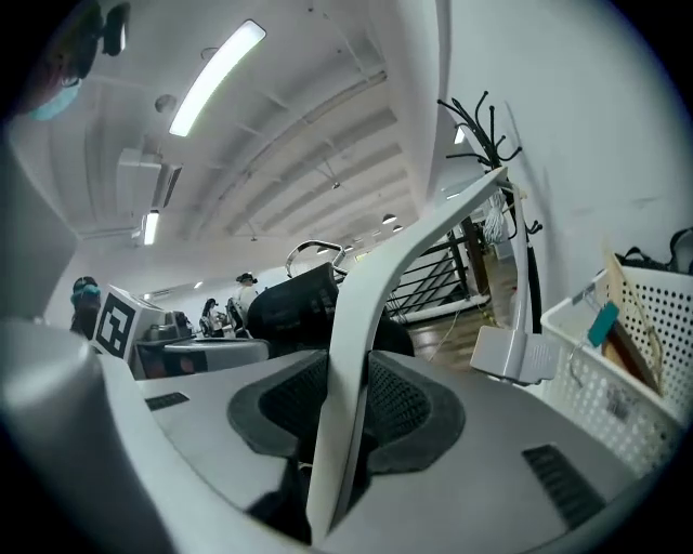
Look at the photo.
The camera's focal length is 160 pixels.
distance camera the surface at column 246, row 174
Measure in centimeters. 249.7 cm
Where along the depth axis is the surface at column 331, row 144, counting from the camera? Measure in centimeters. 287.2 cm
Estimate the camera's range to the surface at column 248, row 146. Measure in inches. 79.1 in
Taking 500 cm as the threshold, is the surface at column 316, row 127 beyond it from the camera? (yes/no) no
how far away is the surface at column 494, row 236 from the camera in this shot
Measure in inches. 20.2 in
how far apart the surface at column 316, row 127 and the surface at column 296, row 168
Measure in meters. 1.148 m
